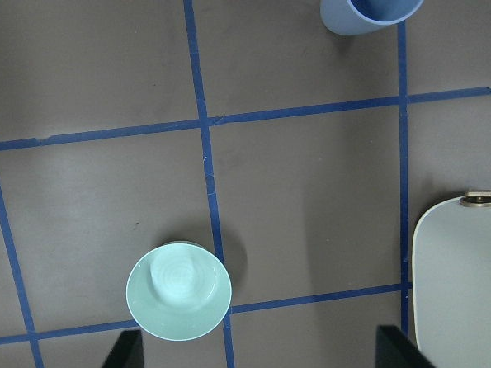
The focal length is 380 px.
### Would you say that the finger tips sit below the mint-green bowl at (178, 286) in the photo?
Yes.

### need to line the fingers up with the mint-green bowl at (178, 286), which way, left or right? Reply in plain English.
Left, as far as I can tell.

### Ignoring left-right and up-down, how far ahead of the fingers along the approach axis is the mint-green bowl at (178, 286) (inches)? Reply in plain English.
Approximately 12.1 inches.

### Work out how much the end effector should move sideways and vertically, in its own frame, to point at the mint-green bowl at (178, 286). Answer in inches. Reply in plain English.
It's 3.0 inches left and 3.2 inches down in the gripper's frame.

